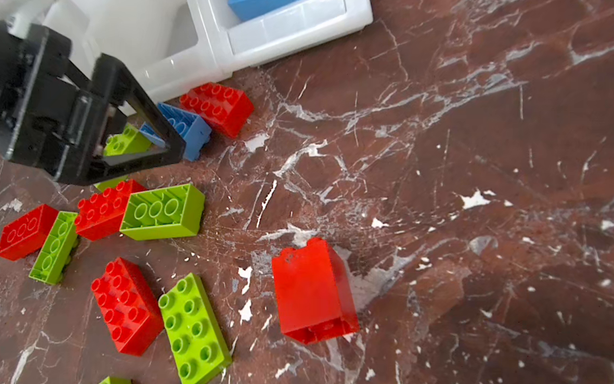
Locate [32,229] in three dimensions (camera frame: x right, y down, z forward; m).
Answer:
(-0.268, 0.034, 0.325)

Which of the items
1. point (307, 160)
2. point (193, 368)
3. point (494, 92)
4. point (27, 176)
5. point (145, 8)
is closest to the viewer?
point (193, 368)

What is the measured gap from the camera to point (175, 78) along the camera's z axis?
0.309 metres

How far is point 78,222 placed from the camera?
0.967 ft

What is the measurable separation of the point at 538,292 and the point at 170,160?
0.215m

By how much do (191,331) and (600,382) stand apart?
194 mm

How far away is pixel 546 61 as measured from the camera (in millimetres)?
226

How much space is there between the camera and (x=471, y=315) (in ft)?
0.589

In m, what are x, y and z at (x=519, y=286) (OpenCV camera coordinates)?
(0.095, 0.041, 0.179)

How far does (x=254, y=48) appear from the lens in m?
0.282

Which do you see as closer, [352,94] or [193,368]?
[193,368]

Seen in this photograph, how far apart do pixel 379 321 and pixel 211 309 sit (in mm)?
106

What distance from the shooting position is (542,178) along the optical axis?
0.197 m

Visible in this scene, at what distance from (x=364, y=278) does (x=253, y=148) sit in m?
0.132

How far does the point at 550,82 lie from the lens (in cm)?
21.9

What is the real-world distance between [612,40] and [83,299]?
1.265ft

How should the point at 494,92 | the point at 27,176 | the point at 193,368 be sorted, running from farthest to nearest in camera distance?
the point at 27,176 > the point at 494,92 > the point at 193,368

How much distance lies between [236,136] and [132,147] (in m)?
0.109

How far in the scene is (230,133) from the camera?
29.3cm

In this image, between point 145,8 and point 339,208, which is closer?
point 339,208

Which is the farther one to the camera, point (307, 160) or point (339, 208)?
point (307, 160)

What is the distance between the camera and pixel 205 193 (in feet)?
0.929

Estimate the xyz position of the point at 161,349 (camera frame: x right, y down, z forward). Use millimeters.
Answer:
(-99, 100, 234)
